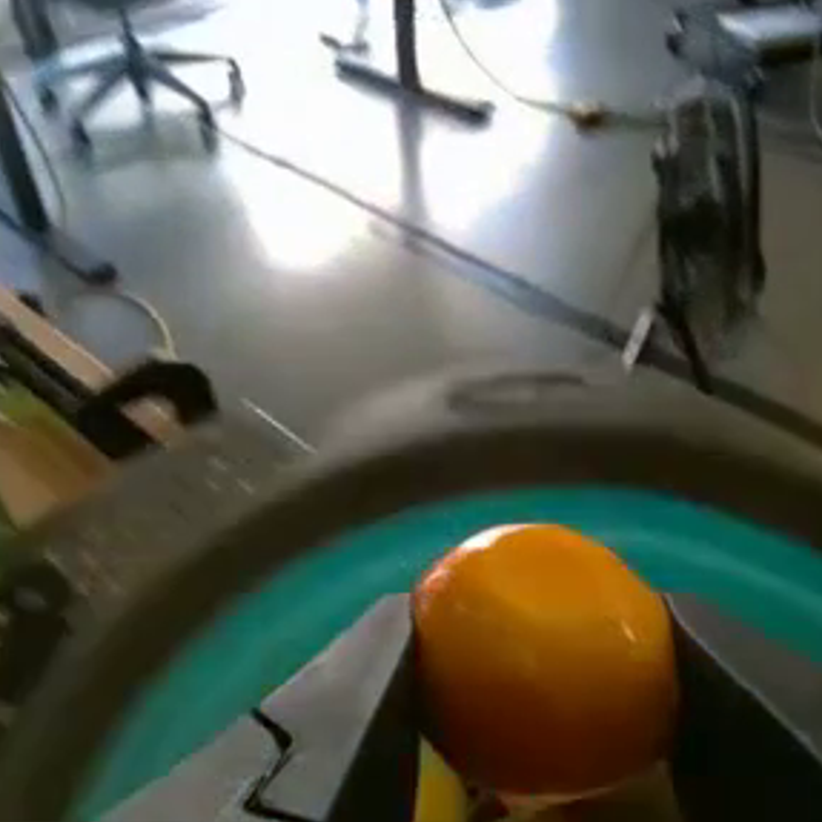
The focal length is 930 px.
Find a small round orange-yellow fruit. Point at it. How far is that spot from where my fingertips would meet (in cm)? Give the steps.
Where the fingertips would meet: pixel (552, 625), depth ≈ 10.9 cm
Small round orange-yellow fruit: pixel (548, 683), depth ≈ 8.5 cm
Forward = object depth - fingertip depth = 8.5 - 10.9 = -2.4 cm
Right of the fingertips ≈ -0.3 cm
Down from the fingertips ≈ 0.1 cm
Straight-line distance = √(forward² + right² + down²) = √((-2.4)² + (-0.3)² + 0.1²) = 2.4 cm
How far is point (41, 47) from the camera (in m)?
3.105
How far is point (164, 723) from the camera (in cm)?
18.3
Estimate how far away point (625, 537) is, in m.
0.217
